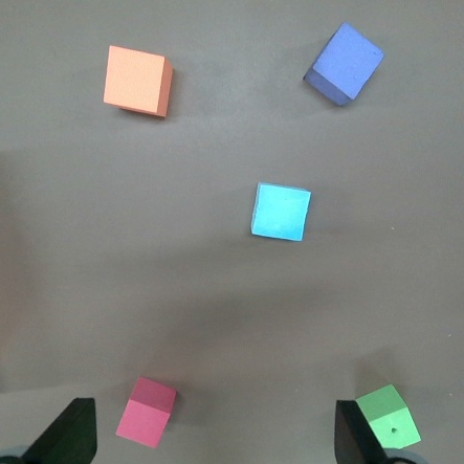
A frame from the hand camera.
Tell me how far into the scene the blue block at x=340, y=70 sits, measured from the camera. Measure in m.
0.444 m
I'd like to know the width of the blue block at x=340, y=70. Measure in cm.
6.0 cm
